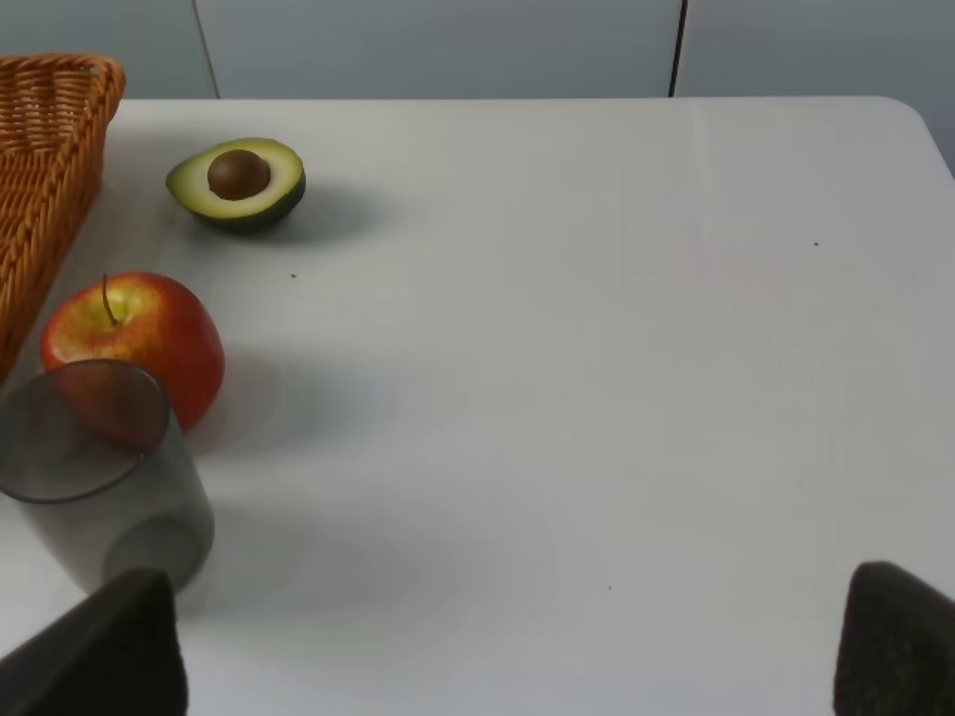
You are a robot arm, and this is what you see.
- Give a pixel on a red apple, and its distance along the optical axis in metres. (Use null if it's out of view.)
- (136, 337), 0.414m
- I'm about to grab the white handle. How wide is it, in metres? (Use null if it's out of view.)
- null
- Is there a halved avocado in view?
- yep
